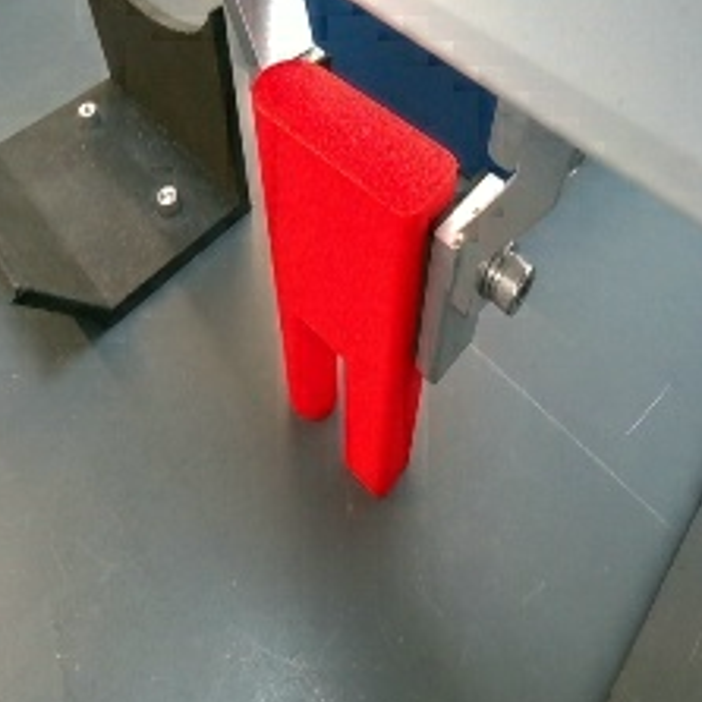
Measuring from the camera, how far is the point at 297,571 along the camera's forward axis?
0.166m

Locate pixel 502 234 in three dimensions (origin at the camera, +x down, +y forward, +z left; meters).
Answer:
(-0.019, 0.107, -0.033)

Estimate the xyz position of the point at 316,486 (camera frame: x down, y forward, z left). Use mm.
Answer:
(38, 180, 13)

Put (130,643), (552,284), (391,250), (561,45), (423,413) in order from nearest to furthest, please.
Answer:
1. (561,45)
2. (391,250)
3. (130,643)
4. (423,413)
5. (552,284)

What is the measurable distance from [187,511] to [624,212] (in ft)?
0.765

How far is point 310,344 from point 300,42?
2.79 inches

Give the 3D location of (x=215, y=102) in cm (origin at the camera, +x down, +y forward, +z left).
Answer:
(-8.0, 21.1, 5.8)

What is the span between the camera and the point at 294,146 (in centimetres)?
11.3

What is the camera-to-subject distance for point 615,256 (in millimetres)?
237

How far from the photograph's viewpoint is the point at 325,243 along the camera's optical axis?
12.5cm

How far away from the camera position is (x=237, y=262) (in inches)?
9.06

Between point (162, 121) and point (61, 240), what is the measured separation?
7.3 cm

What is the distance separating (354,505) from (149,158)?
17.3 cm

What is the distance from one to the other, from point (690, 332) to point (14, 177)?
32.4 cm

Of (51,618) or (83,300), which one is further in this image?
(83,300)

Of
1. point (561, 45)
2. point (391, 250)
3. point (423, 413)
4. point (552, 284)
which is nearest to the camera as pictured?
point (561, 45)

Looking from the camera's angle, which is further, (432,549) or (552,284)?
(552,284)

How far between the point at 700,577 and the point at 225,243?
8.28 inches

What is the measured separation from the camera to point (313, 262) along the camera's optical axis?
133mm

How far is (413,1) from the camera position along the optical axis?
86 millimetres

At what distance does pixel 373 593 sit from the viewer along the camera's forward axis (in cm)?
16.3

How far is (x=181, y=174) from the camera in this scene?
24.7 cm

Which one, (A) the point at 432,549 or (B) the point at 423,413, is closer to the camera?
(A) the point at 432,549
